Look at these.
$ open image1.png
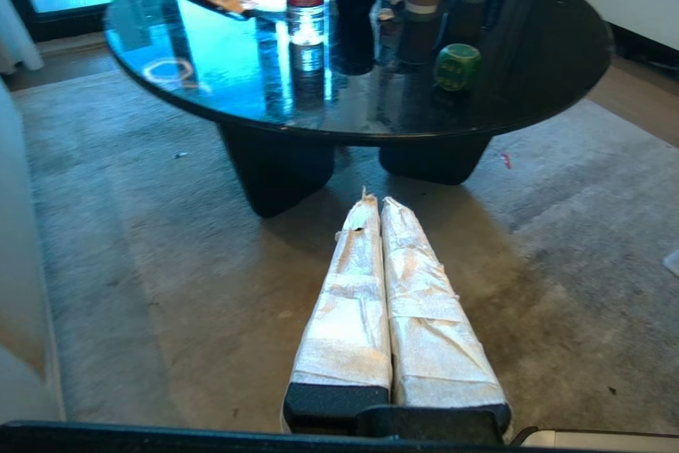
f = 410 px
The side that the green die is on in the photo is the right.
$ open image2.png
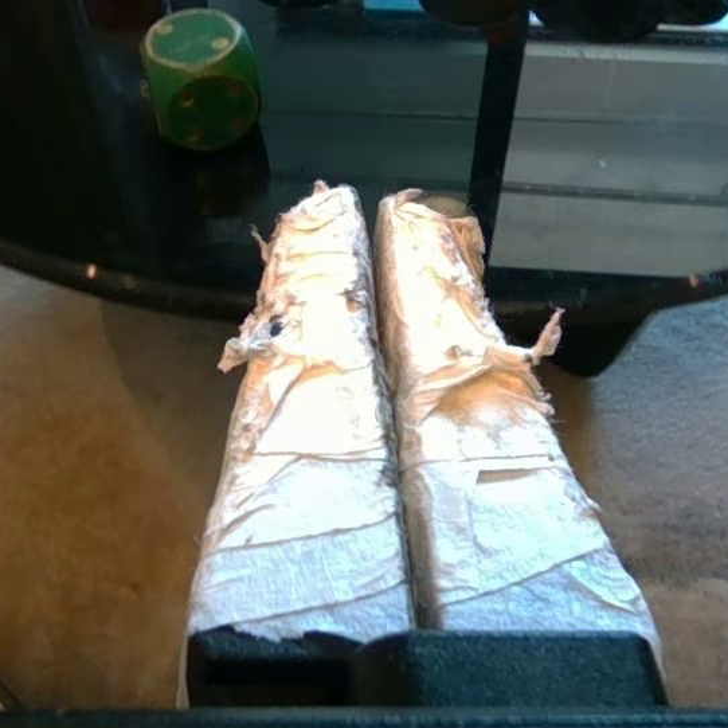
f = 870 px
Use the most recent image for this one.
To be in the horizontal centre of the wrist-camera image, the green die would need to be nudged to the right.
